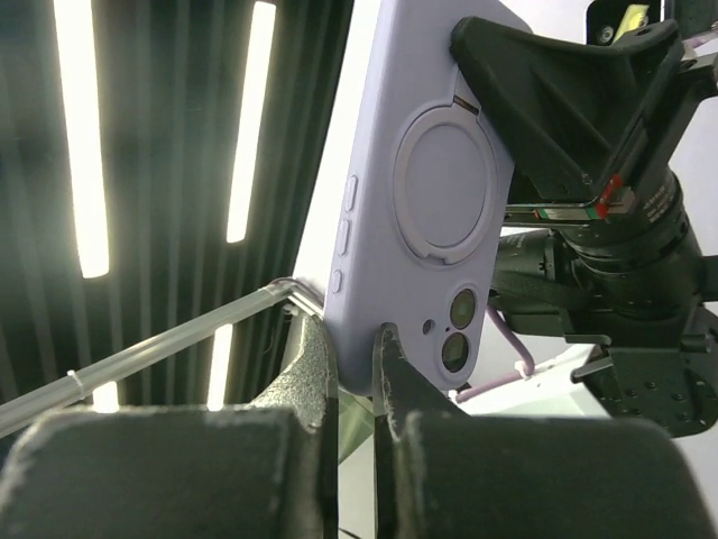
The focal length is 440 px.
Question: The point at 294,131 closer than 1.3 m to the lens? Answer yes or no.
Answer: no

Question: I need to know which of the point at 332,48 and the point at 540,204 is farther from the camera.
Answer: the point at 332,48

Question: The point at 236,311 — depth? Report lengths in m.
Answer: 0.89 m

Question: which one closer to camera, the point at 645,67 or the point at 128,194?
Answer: the point at 645,67

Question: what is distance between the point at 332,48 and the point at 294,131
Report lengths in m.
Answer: 0.49 m

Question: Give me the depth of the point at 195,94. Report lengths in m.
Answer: 1.85 m

